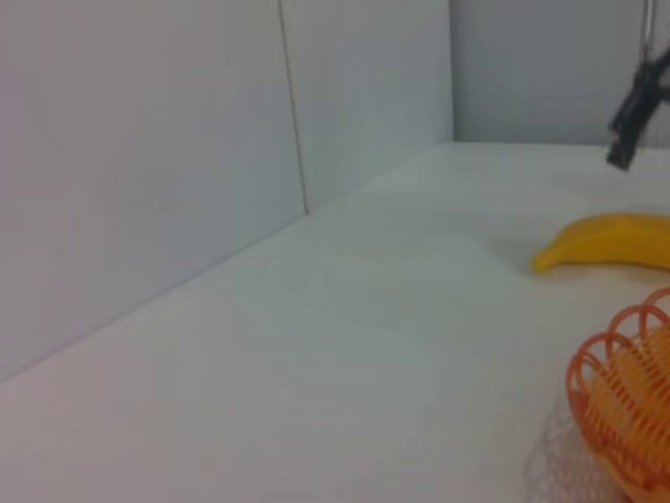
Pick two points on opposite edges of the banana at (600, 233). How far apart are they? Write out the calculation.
Real size ≈ 3.5 cm
Edge pixels: (600, 215), (601, 262)
Apparent size = √((601 − 600)² + (262 − 215)²) = 47 px
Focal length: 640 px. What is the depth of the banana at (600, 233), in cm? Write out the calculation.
Depth = focal length × real size / apparent size = 640 × 3.5 / 47 = 47.7 cm
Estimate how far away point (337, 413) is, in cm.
34.6
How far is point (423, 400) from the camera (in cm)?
34.6
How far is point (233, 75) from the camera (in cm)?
54.0
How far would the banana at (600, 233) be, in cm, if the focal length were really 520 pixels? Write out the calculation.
Depth = focal length × real size / apparent size = 520 × 3.5 / 47 = 38.7 cm
